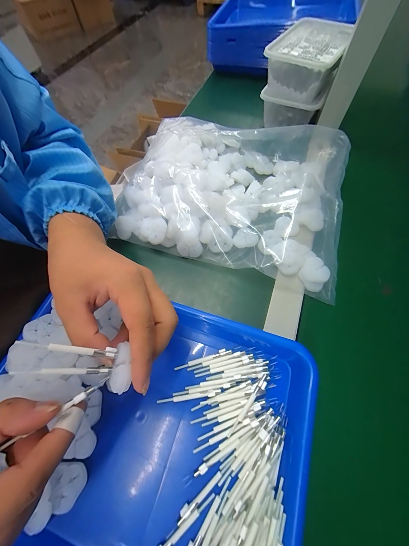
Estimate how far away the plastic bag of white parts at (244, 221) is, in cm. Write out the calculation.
Endpoints: (115, 198), (340, 229)
Physical size: about 36.9 cm
Apparent size = sqrt((340 - 115)^2 + (229 - 198)^2) = 227 px
Focal length: about 210 px
Depth = focal length * physical size / apparent size = 210 * 36.9 / 227 = 34.1 cm
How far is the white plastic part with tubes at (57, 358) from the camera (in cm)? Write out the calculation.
Endpoints: (6, 365), (131, 366)
Physical size: about 9.5 cm
Apparent size = sqrt((131 - 6)^2 + (366 - 365)^2) = 125 px
Depth = focal length * physical size / apparent size = 210 * 9.5 / 125 = 16.0 cm
